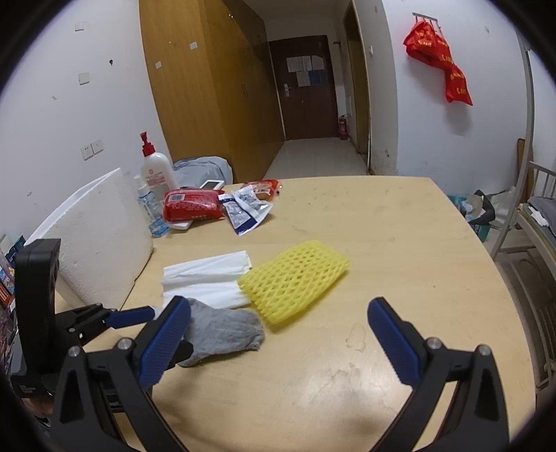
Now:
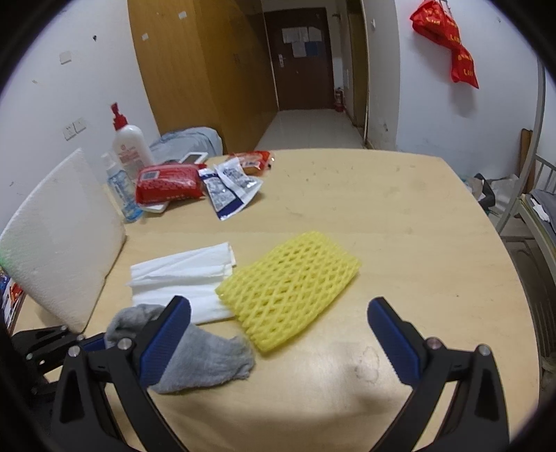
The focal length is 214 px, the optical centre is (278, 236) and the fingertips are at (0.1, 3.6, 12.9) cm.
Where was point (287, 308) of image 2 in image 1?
[291, 291]
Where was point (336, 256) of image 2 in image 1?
[330, 257]
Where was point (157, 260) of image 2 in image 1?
[187, 263]
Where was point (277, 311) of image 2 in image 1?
[284, 293]
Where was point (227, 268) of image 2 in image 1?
[245, 269]
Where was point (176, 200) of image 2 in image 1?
[199, 219]
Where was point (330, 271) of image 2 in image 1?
[324, 267]
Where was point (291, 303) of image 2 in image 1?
[294, 287]
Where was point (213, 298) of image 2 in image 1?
[234, 291]
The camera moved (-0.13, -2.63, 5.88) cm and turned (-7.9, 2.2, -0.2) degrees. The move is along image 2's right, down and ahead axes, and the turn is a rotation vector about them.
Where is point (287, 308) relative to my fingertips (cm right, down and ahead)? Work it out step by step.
Match in image 1: (291, 291)
Lens distortion: small
Without the rotation = (291, 291) rotated by (7.9, -2.2, 0.2) degrees = (282, 260)
Disparity in y = 260 - 308 = -48 px
Pixels from centre = 260 - 236 = 24 px
Depth = (focal length * move down - pixels from centre * move ahead) / disparity = (214 * (-2.63) - 24 * 5.88) / (-48) = (-562.82 - 141.12) / (-48) = -703.94 / (-48) = 14.7 cm
Right of the camera ~ 0.7 cm
Down from the camera ~ 5.2 cm
Offset = (right, down, depth) - fingertips = (0.7, 5.2, 14.7) - (0.1, 3.6, 12.9) = (0.6, 1.6, 1.8) cm
Between the fingers? no
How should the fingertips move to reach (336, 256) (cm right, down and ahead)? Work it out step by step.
Match in image 1: (330, 257)
Lens distortion: small
Without the rotation = (330, 257) rotated by (7.9, -2.2, 0.2) degrees = (321, 228)
Disparity in y = 228 - 256 = -28 px
Pixels from centre = 228 - 236 = -8 px
Depth = (focal length * move down - pixels from centre * move ahead) / disparity = (214 * (-2.63) - (-8) * 5.88) / (-28) = (-562.82 - (-47.04)) / (-28) = -515.78 / (-28) = 18.4 cm
Right of the camera = (x - centre x) * depth / focal length = (336 - 278) * 18.4 / 214 = 5.0 cm
Down from the camera = (y - centre y) * depth / focal length = (256 - 236) * 18.4 / 214 = 1.7 cm
Offset = (right, down, depth) - fingertips = (5.0, 1.7, 18.4) - (0.1, 3.6, 12.9) = (4.9, -1.9, 5.5) cm
Between the fingers? no
